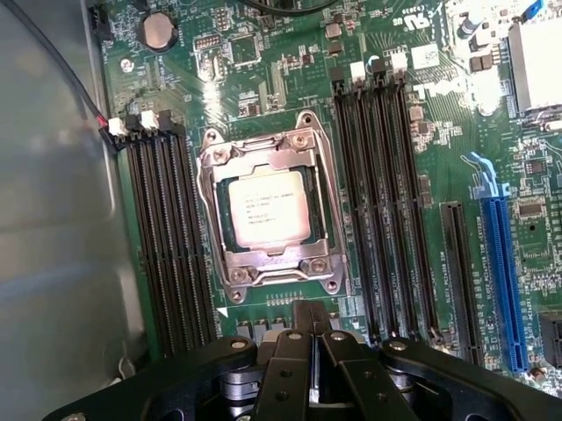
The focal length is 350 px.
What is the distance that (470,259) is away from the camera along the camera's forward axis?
0.173 m

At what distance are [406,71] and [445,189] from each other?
0.218 feet

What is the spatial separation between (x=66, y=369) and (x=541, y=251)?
0.242 m

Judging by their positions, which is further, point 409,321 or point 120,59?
point 120,59

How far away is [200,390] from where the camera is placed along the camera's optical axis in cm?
8.9

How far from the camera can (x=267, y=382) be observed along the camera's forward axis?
0.079 metres

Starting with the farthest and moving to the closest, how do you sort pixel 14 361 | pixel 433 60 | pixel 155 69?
1. pixel 155 69
2. pixel 433 60
3. pixel 14 361

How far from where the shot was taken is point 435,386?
90mm

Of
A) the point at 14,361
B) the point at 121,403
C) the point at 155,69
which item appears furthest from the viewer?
the point at 155,69

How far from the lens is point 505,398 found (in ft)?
0.245

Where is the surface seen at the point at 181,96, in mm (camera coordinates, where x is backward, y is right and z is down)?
(-204, -59, -70)

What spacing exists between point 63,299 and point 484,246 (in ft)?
0.699

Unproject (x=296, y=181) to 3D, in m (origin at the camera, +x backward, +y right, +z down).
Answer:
(-0.188, 0.009, -0.018)

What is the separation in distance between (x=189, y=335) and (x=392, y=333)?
0.118 metres

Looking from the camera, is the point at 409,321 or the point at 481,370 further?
the point at 409,321

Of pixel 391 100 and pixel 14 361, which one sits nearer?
pixel 14 361

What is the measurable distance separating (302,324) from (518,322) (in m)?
0.123

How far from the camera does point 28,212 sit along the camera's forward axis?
150 millimetres

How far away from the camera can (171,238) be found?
207mm

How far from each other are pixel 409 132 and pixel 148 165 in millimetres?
149

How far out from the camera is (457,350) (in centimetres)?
18.4

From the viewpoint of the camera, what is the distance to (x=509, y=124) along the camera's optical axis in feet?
0.578

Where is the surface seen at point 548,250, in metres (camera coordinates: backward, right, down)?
(-0.176, 0.138, 0.019)
